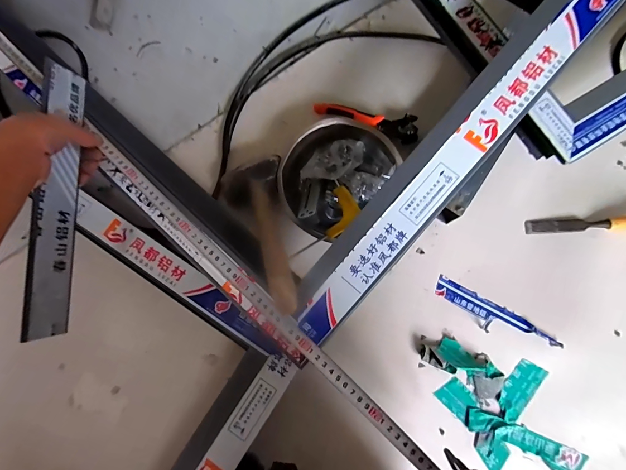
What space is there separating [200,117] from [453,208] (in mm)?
438

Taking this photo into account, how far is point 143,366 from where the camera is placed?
478 mm

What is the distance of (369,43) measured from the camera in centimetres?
57.4

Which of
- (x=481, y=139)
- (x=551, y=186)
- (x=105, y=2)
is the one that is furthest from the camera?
(x=105, y=2)

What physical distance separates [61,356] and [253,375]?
0.311m

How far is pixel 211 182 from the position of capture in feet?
1.719

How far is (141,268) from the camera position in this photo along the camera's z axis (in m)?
0.429

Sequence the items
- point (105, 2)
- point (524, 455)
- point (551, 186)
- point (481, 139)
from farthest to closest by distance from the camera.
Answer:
point (105, 2) > point (551, 186) > point (524, 455) > point (481, 139)

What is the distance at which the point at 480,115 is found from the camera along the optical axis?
0.348 m

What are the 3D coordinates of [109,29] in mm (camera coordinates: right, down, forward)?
(-370, -374, 584)

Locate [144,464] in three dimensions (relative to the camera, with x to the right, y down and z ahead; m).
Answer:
(-0.237, 0.323, 0.453)

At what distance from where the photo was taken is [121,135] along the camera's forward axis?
43.2cm

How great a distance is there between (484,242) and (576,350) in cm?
20.2

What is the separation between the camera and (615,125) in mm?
406

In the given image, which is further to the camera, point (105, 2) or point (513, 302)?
point (105, 2)

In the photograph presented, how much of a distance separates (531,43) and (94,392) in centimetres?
71.2

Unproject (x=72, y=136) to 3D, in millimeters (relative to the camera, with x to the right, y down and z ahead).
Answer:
(-274, -112, 366)

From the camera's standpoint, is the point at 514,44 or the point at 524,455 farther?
the point at 524,455

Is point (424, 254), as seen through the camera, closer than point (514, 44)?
No

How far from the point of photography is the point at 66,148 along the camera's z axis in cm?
37.1

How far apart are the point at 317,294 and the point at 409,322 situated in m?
0.208

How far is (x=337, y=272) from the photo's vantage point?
1.163ft

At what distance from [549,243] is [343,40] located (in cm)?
48.7
